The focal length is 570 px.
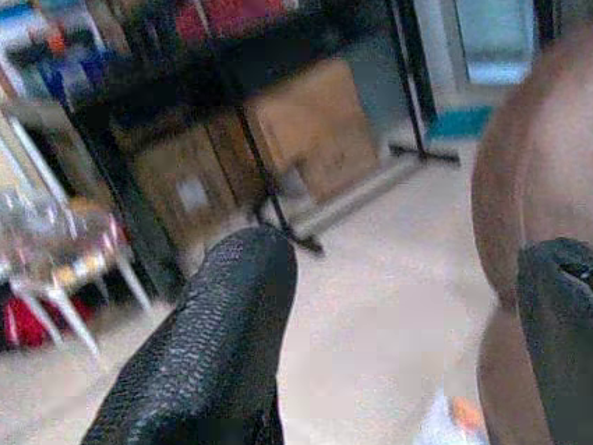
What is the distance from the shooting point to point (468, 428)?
2.279 feet

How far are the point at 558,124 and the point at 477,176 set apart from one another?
127 mm

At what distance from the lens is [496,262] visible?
30.16 inches

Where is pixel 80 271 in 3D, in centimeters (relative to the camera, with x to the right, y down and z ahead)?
(-62.0, 14.1, 171.7)

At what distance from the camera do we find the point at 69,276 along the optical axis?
5.604 feet

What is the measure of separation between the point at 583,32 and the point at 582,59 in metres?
0.07

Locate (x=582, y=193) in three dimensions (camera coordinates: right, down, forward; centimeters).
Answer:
(38.5, -3.9, 73.0)

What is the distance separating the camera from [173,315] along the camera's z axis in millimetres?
75

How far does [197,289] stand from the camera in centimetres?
7.8

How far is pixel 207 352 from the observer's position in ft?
0.22

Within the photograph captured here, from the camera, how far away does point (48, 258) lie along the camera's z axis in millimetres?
1700

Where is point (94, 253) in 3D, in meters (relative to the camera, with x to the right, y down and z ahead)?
(-0.590, 0.090, 1.743)

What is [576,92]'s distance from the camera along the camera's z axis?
2.430ft

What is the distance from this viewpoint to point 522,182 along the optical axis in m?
0.72
